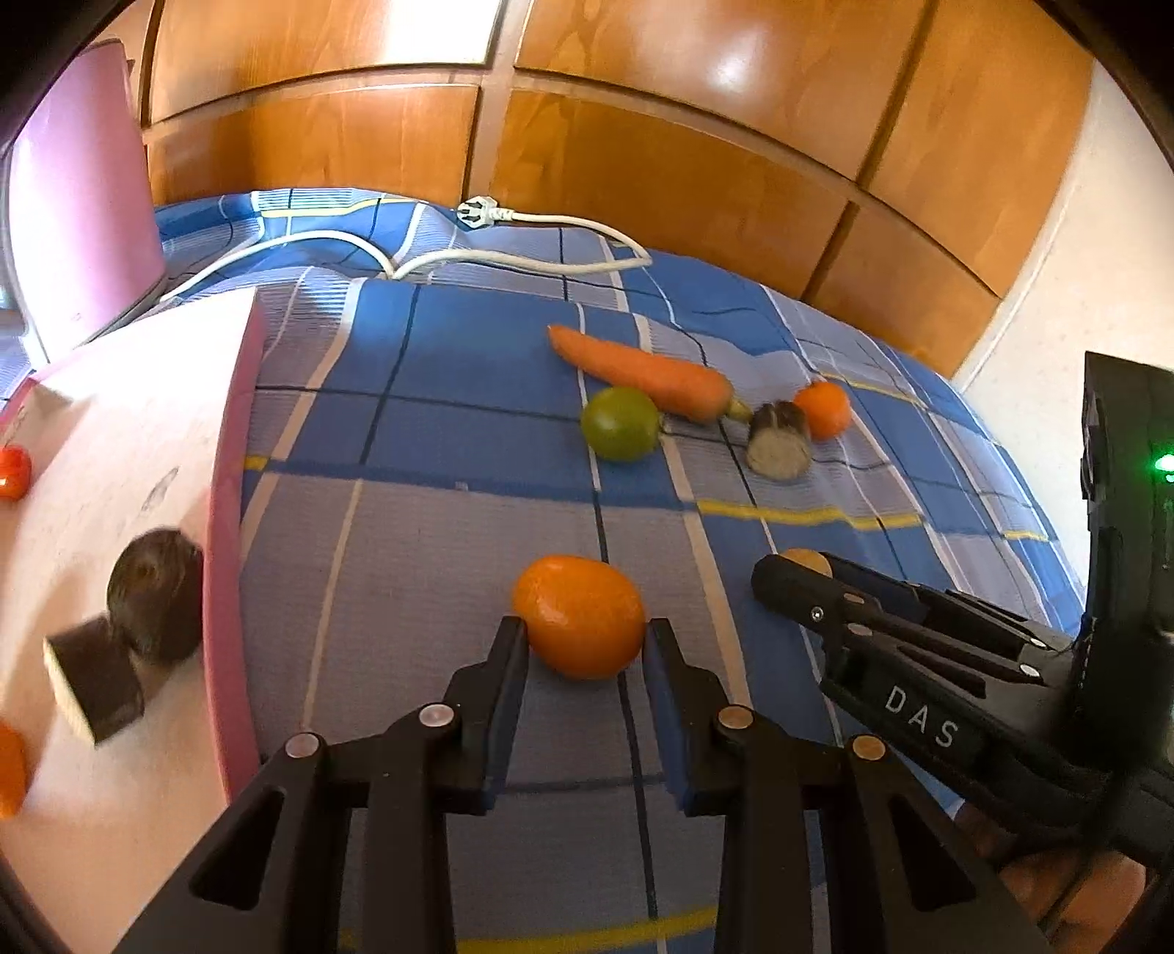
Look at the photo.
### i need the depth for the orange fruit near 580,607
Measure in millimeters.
About 116 millimeters from the camera.

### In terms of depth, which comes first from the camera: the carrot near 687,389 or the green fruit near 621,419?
The green fruit is closest.

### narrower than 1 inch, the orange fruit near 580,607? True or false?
False

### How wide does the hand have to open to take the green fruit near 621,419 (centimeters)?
I'd put it at 3.3 centimeters.

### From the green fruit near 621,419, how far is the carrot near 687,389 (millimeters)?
It comes to 55 millimeters.

